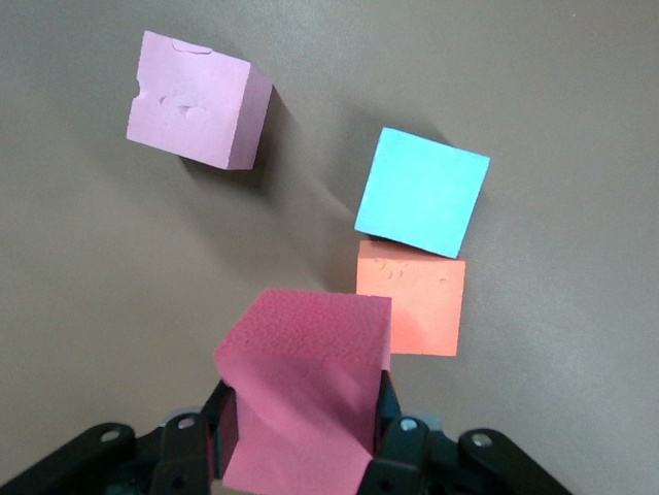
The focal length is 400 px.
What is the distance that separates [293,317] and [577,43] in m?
0.252

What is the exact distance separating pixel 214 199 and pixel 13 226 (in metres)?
0.165

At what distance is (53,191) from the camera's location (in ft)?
0.987

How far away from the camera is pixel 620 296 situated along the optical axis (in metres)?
0.283

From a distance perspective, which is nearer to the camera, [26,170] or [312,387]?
[312,387]

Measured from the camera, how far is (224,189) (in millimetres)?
290

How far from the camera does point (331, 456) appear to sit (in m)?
0.136

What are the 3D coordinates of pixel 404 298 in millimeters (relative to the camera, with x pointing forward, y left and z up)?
(235, -42, -27)

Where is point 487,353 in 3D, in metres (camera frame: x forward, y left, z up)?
(0.300, -0.117, -0.076)

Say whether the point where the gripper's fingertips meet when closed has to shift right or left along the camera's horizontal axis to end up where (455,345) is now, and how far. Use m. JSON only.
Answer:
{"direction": "right", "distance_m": 0.084}

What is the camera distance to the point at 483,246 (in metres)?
0.284

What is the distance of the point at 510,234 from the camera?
281 mm

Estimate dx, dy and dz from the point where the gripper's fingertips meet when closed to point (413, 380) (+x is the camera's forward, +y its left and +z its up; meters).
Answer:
(0.145, -0.073, -0.037)

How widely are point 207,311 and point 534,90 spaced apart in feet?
0.923

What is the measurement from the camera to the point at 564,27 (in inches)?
9.89

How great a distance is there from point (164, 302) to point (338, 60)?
221 millimetres

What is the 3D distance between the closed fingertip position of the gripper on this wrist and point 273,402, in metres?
0.033

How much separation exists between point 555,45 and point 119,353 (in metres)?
0.390

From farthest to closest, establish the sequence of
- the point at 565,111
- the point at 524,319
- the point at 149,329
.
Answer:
the point at 149,329, the point at 524,319, the point at 565,111

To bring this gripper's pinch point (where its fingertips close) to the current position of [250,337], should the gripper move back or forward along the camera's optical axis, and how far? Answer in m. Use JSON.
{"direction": "back", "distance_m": 0.022}

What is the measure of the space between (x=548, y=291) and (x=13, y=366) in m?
0.434

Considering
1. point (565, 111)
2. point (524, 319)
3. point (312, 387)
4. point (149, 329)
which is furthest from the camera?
point (149, 329)

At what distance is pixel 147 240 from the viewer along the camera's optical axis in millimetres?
303

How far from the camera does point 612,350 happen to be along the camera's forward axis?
0.291 m

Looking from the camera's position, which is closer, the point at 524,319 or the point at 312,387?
the point at 312,387

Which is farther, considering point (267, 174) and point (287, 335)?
point (267, 174)

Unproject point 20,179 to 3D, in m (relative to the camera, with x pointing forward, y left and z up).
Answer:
(0.301, 0.238, 0.055)
